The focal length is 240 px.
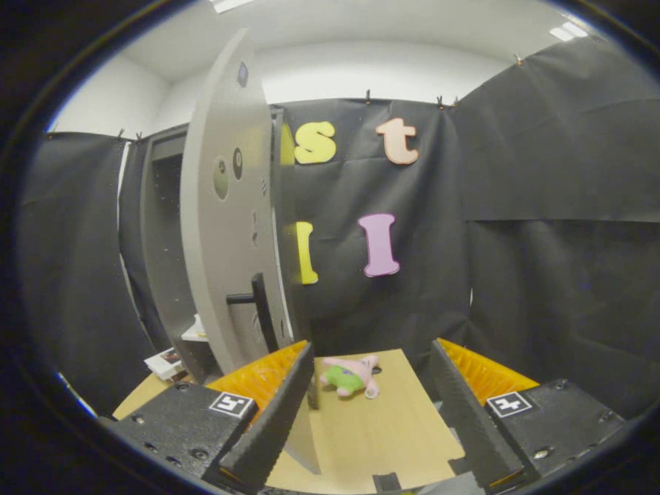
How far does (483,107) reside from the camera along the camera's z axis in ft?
2.221

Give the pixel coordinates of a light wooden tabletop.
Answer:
(376, 433)

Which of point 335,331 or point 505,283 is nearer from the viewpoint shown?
point 505,283

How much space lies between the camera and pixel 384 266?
103.1 cm

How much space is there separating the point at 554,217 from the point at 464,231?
1.604 feet

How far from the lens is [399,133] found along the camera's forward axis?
0.966 meters

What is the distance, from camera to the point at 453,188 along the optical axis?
3.152 feet

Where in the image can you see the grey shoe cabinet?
(164, 255)

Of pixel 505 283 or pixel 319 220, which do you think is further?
pixel 319 220

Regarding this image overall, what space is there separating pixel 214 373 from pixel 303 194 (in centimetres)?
88.4

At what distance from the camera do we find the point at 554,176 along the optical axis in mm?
453

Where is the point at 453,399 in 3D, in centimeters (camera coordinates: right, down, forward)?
(5.7, 8.8, 8.3)

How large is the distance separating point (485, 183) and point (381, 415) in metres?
1.055

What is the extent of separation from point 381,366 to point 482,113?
1.307 m

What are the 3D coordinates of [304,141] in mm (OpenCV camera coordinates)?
(-136, -554, 994)

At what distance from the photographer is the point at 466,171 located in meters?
0.906

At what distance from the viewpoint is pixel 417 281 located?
3.381 feet

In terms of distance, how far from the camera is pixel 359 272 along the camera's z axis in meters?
1.042
